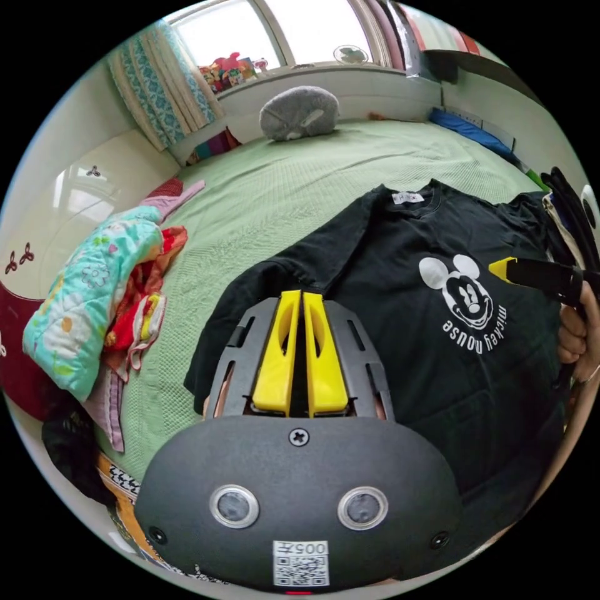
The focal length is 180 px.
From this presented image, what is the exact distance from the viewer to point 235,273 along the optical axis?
29.5 centimetres

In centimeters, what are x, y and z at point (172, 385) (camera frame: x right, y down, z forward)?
(-22.0, 13.7, 23.2)

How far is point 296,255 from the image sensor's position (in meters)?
0.256

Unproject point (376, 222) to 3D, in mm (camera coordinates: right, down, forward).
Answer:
(124, -137, 263)

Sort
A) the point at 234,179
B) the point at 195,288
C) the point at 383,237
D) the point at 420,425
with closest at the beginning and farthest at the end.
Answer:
the point at 420,425 → the point at 383,237 → the point at 195,288 → the point at 234,179

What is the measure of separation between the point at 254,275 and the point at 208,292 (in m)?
0.141

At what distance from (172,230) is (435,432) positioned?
2.569 ft

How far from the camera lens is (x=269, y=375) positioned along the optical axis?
0.072 metres

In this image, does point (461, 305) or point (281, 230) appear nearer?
point (461, 305)

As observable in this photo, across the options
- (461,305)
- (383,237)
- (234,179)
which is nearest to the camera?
(461,305)

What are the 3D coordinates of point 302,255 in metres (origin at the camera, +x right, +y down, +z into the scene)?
(-0.001, -0.074, 0.256)

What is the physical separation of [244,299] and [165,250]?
408 millimetres

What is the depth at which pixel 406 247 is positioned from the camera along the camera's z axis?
0.238 meters

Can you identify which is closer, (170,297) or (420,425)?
(420,425)

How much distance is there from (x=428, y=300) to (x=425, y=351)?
0.070m

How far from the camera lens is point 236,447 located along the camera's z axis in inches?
1.69

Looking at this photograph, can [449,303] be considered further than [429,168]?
No

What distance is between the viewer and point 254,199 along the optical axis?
0.418m

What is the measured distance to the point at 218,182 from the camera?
1.958ft

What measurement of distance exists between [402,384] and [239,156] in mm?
1203

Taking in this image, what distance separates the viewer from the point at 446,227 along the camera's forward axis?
0.241 meters

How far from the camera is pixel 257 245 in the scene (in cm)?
31.4

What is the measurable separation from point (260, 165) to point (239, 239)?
0.465 metres
